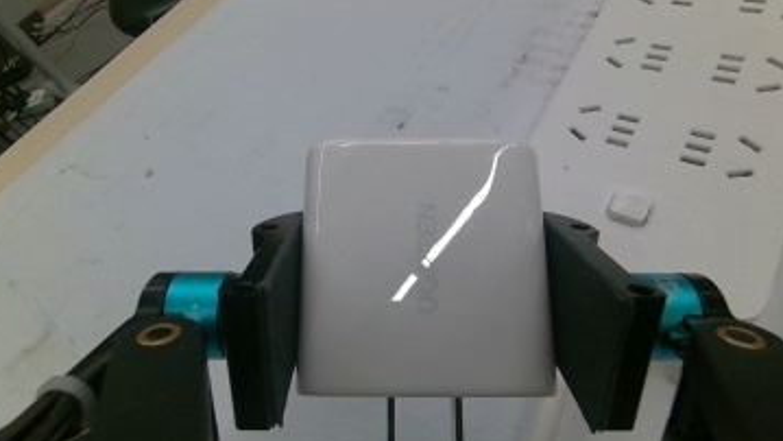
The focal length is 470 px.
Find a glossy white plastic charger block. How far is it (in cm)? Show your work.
Pixel: (426, 315)
Edges: (426, 140), (426, 396)
Size in the image = 396 − 140 = 256 px
Real size ≈ 4.4 cm
Distance = focal length × real size ÷ size in the image = 470 × 4.4 ÷ 256 = 8.1 cm
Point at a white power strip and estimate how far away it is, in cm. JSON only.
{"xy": [675, 129], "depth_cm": 17.0}
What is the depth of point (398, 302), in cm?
7.6
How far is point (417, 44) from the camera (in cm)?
27.5
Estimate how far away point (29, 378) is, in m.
0.218
